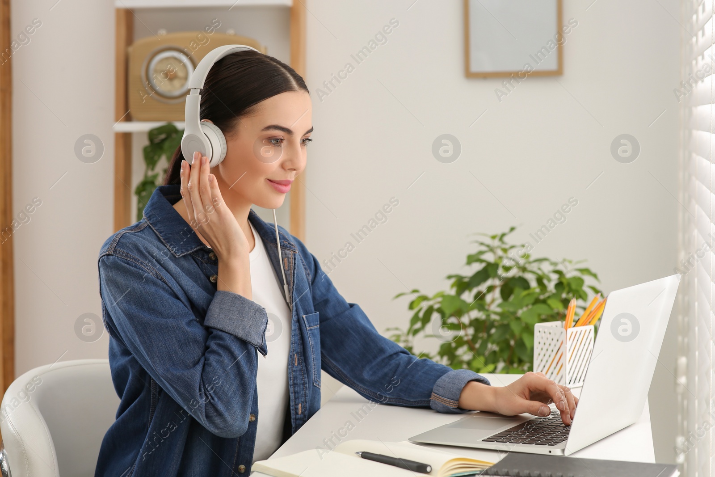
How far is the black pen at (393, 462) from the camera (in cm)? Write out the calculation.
Opposite edges: (356, 452), (431, 470)
True span across the line of sight ≈ 10.4 cm
Span in pixels = √((431 - 356)² + (470 - 452)²) = 77 px
Focal length ≈ 1590 px
Distance = focal length · true span / span in pixels = 1590 · 10.4 / 77 = 214.8 cm
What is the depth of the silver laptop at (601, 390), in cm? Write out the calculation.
Opposite edges: (441, 444), (678, 274)
True span across the line of sight ≈ 40.8 cm
Span in pixels = √((678 - 441)² + (444 - 274)²) = 292 px
Distance = focal length · true span / span in pixels = 1590 · 40.8 / 292 = 222.2 cm
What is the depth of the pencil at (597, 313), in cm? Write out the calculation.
Opposite edges: (605, 298), (590, 324)
True span across the line of sight ≈ 4.8 cm
Span in pixels = √((605 - 590)² + (324 - 298)²) = 30 px
Distance = focal length · true span / span in pixels = 1590 · 4.8 / 30 = 254.4 cm
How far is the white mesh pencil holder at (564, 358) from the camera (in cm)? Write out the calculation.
Opposite edges: (561, 321), (561, 384)
True span across the line of sight ≈ 10.0 cm
Span in pixels = 384 - 321 = 63 px
Distance = focal length · true span / span in pixels = 1590 · 10.0 / 63 = 252.4 cm
